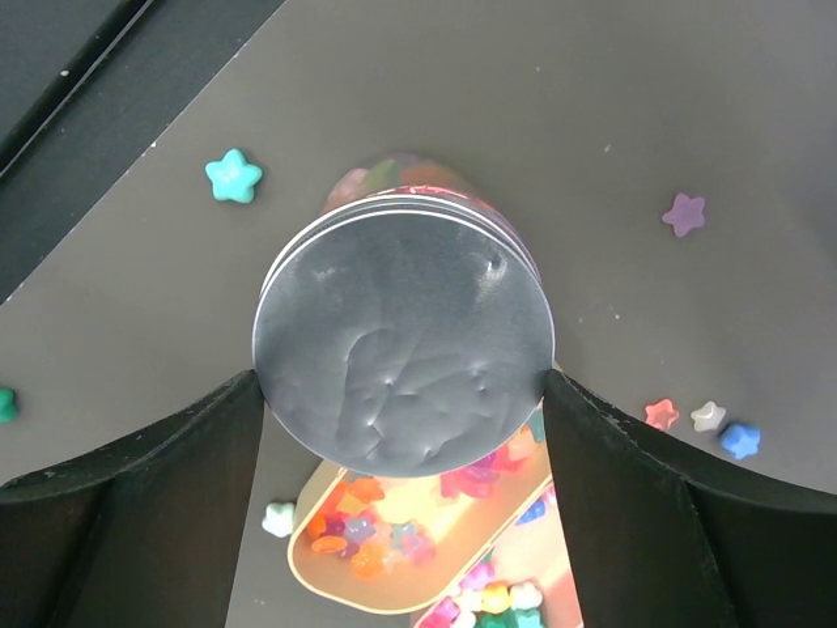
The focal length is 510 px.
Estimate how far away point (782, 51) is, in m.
0.237
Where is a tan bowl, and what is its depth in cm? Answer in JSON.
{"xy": [379, 597], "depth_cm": 31.8}
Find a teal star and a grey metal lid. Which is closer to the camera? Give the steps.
Teal star: pixel (234, 175), depth ≈ 23.0 cm
Grey metal lid: pixel (403, 342), depth ≈ 14.2 cm
Depths: 14.2 < 23.0
Closer to the camera: grey metal lid
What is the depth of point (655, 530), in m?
0.081
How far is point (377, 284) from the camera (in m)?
0.136
